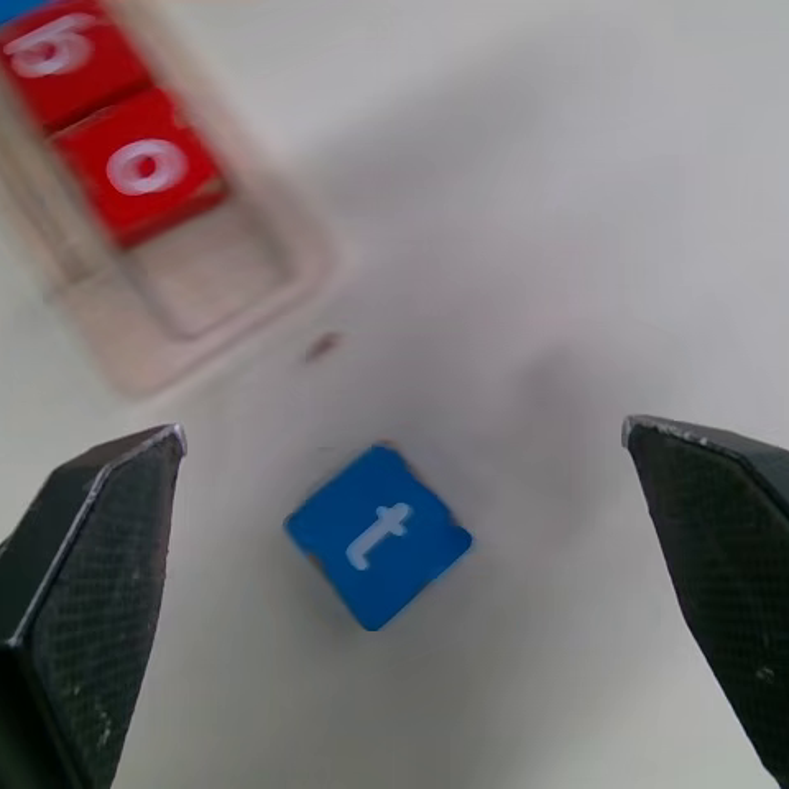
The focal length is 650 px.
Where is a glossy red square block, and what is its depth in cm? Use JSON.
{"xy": [71, 64], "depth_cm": 16.1}
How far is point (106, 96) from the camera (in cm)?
16.0
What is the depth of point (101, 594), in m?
0.069
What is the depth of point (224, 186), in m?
0.164
